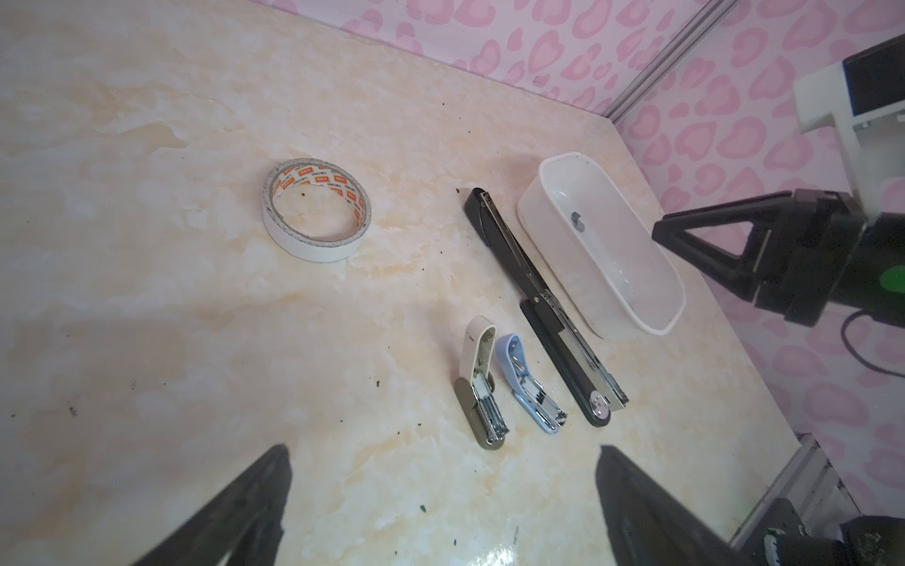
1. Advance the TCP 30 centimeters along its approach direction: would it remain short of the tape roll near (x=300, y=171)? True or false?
False
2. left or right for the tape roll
Left
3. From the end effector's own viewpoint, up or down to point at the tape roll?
Up
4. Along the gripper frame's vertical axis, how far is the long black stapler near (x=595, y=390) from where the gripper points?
17.4 centimeters down
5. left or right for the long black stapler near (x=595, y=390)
Right
